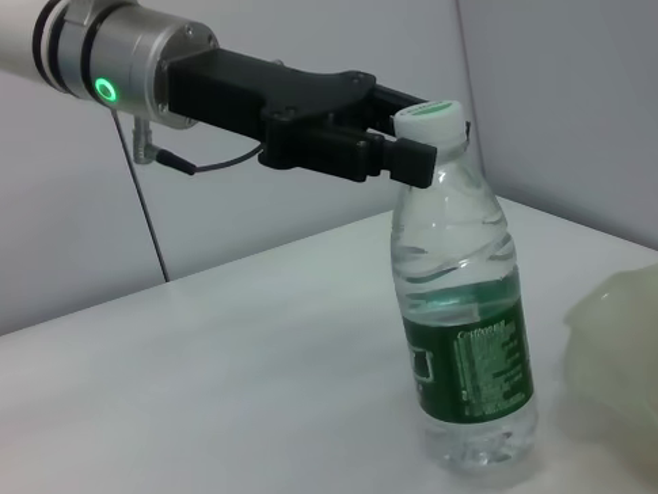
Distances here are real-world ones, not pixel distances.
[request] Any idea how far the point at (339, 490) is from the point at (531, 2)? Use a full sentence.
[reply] The actual distance between the point at (339, 490) and the point at (531, 2) is close to 472 millimeters.
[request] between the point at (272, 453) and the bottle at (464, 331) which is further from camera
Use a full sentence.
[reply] Of the point at (272, 453) and the bottle at (464, 331), the more remote from the camera is the point at (272, 453).
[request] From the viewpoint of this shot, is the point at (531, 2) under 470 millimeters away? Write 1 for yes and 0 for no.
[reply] 0
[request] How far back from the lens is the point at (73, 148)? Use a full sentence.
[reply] From where the picture was taken, the point at (73, 148) is about 772 millimeters away.
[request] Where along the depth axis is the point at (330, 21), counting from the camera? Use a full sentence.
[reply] Looking through the camera, the point at (330, 21) is about 813 millimeters away.
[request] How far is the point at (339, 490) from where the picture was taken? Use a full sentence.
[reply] The point at (339, 490) has a depth from the camera of 436 millimeters.
